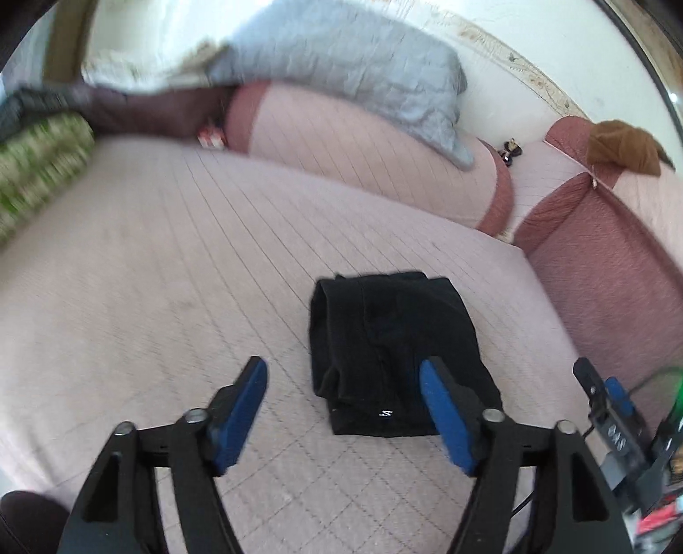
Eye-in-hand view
Operator: Estimate how far from the lens the surface at (113,309) is.
[A] 10.8 cm
[B] 20.5 cm
Robot: B
Operator: From where this photo was taken, how far away is the surface at (534,373)?
[A] 79.1 cm
[B] 51.5 cm
[C] 21.9 cm
[D] 33.6 cm
Robot: D
Operator: Quick one: the surface at (344,286) nearer the lens than the surface at (379,107)?
[A] Yes
[B] No
Robot: A
Operator: Is the surface at (338,426) nearer to the camera than the surface at (243,329), or the other way round?
[A] the surface at (338,426)
[B] the surface at (243,329)
Robot: A
Operator: The surface at (243,329) and the surface at (379,107): distance?
[A] 17.2 cm
[B] 30.8 cm
[C] 55.0 cm
Robot: C
Operator: Quick one: depth of the surface at (460,351)?
[A] 106.8 cm
[B] 51.2 cm
[C] 24.5 cm
Robot: C
Operator: From the surface at (113,309), how far is the surface at (338,426)?
[A] 24.8 cm
[B] 228.6 cm
[C] 109.1 cm
[D] 52.0 cm
Robot: A
